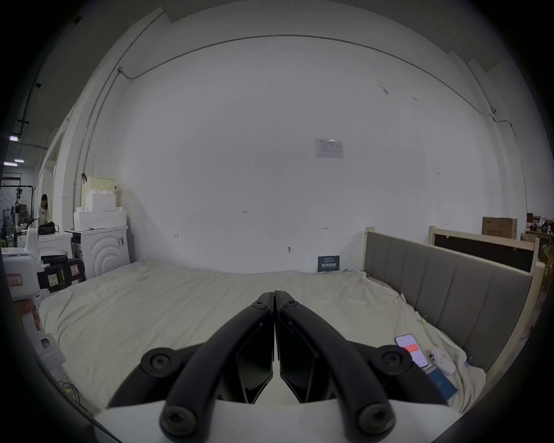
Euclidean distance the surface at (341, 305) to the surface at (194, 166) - 1.43 m
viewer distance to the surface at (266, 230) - 1.22 m
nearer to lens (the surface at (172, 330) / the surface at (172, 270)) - the surface at (172, 330)
